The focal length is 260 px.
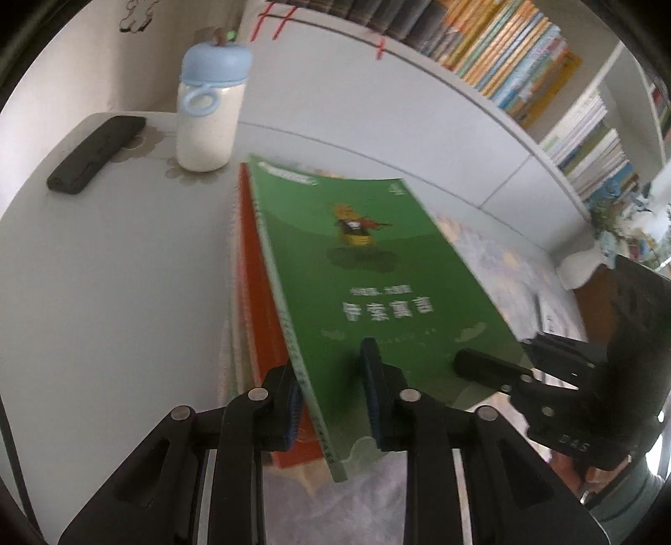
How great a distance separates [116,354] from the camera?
125 mm

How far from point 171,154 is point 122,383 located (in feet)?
0.802

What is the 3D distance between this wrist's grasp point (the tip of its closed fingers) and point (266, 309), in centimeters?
4.1

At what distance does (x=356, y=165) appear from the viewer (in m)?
0.334

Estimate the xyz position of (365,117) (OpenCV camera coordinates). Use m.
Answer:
(0.044, -0.222, 0.300)

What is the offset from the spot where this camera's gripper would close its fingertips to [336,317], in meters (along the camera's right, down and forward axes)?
(0.002, -0.014, 0.010)

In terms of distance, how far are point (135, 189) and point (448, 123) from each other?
15.89 inches

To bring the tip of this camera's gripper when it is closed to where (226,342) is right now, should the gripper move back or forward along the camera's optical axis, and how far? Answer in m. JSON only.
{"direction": "forward", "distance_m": 0.033}

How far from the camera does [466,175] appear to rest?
37.6cm

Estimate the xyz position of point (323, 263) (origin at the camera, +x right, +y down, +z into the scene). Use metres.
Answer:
(-0.006, -0.010, 0.158)

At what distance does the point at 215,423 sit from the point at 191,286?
133 millimetres

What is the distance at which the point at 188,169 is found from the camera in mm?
219

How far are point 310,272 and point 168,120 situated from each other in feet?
1.070

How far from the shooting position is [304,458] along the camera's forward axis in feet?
0.345

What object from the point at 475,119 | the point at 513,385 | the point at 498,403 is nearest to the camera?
the point at 513,385

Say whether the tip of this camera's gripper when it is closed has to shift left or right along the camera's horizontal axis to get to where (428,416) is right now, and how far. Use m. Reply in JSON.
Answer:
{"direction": "right", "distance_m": 0.028}

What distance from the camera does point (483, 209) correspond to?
44.4 cm

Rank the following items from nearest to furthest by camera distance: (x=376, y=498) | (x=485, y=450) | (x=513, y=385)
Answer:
(x=485, y=450) → (x=513, y=385) → (x=376, y=498)

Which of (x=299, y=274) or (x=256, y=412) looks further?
(x=299, y=274)

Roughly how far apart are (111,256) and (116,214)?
0.048 meters

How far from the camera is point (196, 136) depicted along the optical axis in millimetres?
183

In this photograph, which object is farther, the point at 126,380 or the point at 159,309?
the point at 159,309

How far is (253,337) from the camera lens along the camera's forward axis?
0.419 ft

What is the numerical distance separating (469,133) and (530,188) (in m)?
0.207

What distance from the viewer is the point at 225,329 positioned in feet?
0.550

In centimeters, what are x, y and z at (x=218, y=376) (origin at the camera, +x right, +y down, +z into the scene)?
(-7.5, 6.3, 15.0)

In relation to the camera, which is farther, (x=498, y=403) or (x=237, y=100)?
(x=498, y=403)
